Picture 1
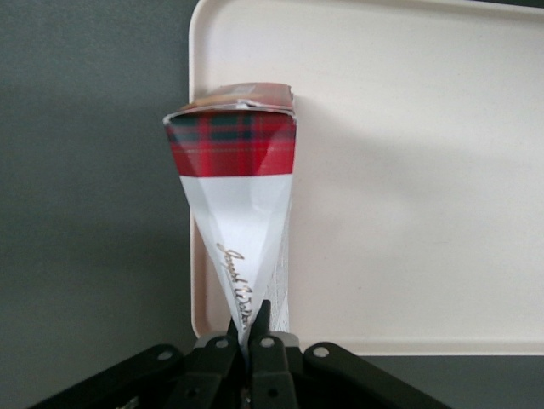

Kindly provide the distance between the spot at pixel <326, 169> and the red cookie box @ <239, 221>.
4.8 in
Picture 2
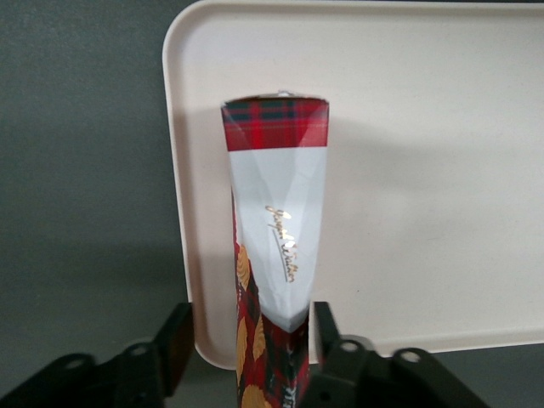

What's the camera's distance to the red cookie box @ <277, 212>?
4.8 in
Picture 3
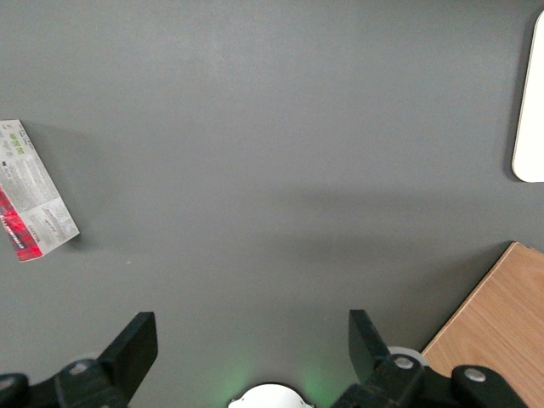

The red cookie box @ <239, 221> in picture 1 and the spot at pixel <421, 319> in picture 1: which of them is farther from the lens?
the spot at pixel <421, 319> in picture 1
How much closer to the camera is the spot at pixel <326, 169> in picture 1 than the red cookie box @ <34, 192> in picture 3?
11.8 in
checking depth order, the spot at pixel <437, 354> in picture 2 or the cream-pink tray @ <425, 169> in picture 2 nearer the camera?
the cream-pink tray @ <425, 169> in picture 2
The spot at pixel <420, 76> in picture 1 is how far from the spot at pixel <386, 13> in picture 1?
1.8 in
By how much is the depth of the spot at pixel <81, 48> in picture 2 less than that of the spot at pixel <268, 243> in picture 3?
15.8 in
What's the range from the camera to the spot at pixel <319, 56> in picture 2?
8.3 in
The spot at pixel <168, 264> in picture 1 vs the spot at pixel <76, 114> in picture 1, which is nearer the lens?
the spot at pixel <76, 114> in picture 1
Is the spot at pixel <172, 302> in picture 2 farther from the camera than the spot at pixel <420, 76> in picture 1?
yes
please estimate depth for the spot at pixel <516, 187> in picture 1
9.8 in
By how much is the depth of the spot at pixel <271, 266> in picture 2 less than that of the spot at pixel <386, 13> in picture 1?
2.9 in
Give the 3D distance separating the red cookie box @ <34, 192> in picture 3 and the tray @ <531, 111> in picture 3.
31.6 in
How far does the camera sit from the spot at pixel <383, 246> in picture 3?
23.4 in
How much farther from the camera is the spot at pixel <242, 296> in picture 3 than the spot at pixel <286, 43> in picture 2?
16.9 in
